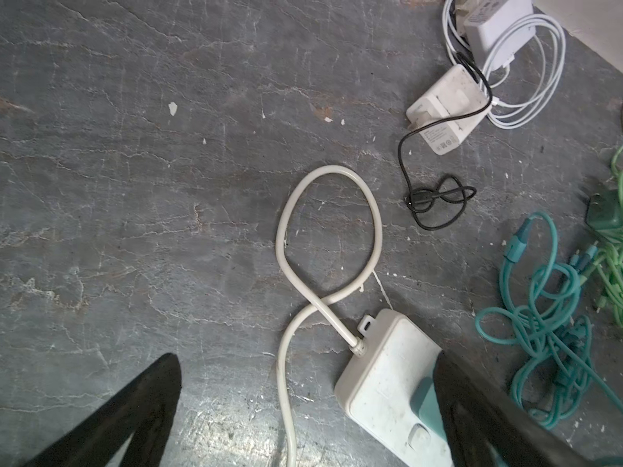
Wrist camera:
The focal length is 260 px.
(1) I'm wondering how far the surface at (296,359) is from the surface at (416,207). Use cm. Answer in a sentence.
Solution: The actual distance between the surface at (416,207) and the surface at (296,359) is close to 16.7 cm.
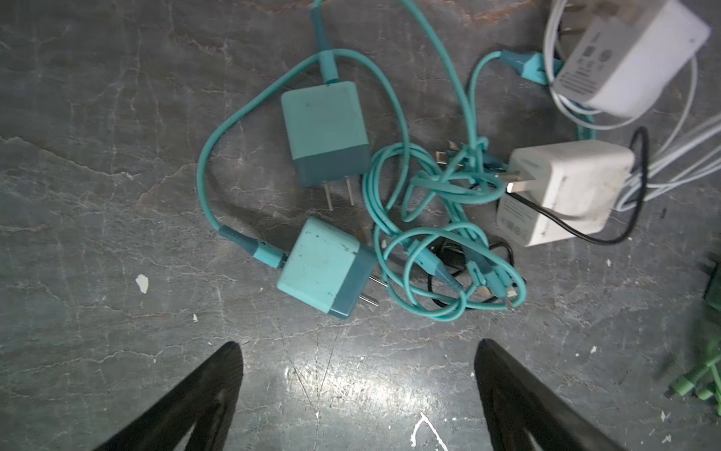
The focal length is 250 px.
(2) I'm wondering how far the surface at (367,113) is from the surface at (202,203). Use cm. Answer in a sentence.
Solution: The actual distance between the surface at (202,203) and the surface at (367,113) is close to 10.8 cm.
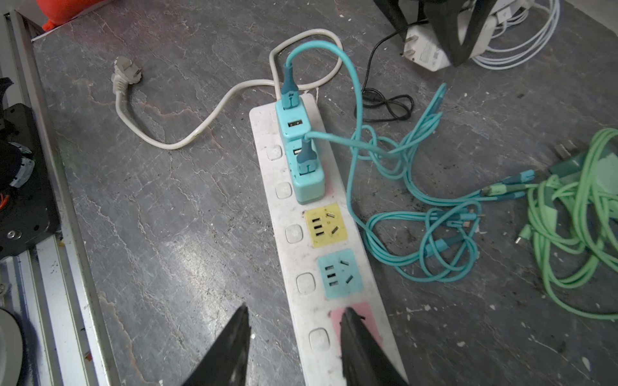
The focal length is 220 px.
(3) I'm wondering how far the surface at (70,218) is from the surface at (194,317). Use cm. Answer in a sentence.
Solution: The actual distance between the surface at (194,317) and the surface at (70,218) is close to 19.2 cm.
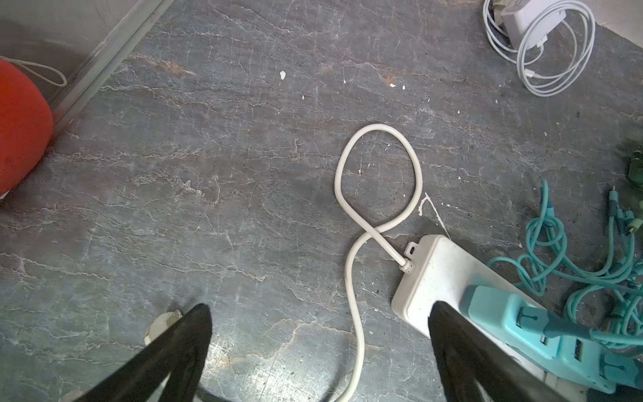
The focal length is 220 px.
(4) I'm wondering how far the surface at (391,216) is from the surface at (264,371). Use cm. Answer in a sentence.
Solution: The actual distance between the surface at (264,371) and the surface at (391,216) is close to 17.5 cm.
